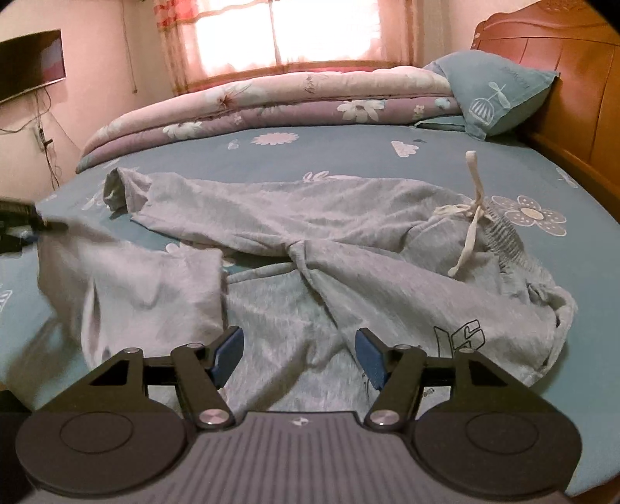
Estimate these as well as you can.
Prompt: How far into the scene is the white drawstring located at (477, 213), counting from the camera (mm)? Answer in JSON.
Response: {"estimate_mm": 258}

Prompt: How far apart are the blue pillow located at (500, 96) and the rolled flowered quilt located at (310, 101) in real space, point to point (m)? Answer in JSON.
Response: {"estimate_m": 0.657}

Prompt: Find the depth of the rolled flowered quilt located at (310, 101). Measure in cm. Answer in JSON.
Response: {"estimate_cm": 91.1}

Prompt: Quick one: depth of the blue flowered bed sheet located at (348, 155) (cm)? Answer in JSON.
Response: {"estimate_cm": 63.8}

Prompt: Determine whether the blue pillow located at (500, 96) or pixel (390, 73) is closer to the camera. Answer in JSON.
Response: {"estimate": "blue pillow located at (500, 96)"}

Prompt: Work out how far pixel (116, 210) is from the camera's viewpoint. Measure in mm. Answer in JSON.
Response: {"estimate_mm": 562}

